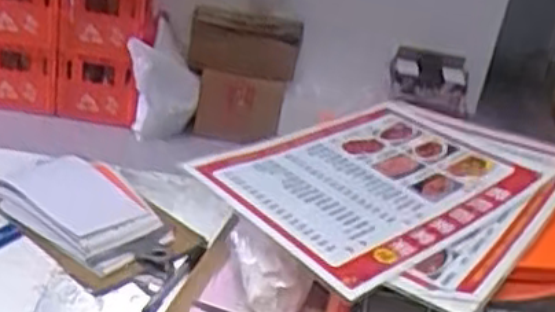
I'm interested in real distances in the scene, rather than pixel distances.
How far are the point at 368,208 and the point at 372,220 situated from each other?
0.053 ft

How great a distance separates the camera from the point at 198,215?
940mm

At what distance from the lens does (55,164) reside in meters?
1.000

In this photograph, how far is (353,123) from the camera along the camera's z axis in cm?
91.6

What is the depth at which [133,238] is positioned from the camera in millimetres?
880

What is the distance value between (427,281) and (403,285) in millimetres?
19

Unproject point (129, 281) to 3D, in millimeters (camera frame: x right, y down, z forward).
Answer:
(-140, 118, 834)

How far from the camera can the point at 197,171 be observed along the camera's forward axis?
789 millimetres

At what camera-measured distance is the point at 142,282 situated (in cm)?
83.7

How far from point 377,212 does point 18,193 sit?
0.376m

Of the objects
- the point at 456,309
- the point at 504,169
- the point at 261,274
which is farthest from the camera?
the point at 504,169

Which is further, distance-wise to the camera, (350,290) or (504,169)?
(504,169)

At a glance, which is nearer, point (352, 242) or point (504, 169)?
point (352, 242)

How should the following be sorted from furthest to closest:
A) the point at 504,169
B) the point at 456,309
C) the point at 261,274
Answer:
the point at 504,169 > the point at 261,274 > the point at 456,309

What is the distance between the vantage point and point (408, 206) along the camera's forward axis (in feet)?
2.641

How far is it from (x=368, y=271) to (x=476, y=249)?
10.4 cm

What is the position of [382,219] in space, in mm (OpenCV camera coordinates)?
(91, 55, 778)

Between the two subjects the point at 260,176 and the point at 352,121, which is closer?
the point at 260,176

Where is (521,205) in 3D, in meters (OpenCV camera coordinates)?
(0.225, 0.046, 0.838)

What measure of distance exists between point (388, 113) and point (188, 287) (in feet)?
0.923

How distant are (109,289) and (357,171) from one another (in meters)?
0.259

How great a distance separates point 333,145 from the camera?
0.871m

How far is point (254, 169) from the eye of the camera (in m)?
0.801
